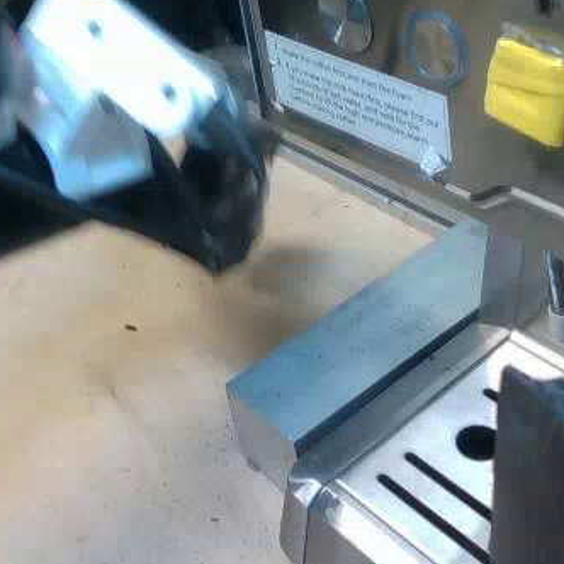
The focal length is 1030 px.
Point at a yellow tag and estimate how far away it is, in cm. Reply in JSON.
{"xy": [529, 87], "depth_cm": 22.6}
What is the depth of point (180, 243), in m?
0.449
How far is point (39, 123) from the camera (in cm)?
39.0
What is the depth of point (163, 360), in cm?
58.1
